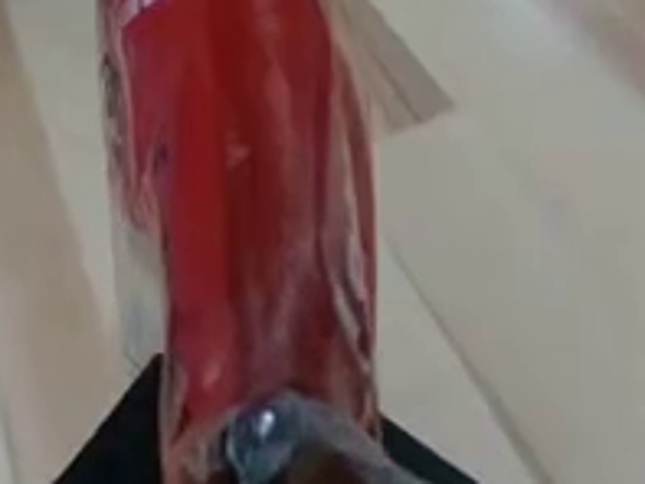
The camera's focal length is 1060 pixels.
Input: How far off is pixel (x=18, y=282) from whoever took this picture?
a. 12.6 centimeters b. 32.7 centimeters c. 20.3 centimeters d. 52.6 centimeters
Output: b. 32.7 centimeters
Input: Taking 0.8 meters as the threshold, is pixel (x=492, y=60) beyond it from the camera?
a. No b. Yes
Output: a. No
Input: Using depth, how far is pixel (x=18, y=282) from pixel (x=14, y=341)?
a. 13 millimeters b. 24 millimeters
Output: b. 24 millimeters
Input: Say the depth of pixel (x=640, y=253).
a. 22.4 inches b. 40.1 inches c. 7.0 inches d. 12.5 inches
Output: d. 12.5 inches
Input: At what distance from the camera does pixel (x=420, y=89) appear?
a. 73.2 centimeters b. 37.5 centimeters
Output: b. 37.5 centimeters
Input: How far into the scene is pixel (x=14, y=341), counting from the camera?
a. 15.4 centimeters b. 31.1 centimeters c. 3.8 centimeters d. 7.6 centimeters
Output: b. 31.1 centimeters
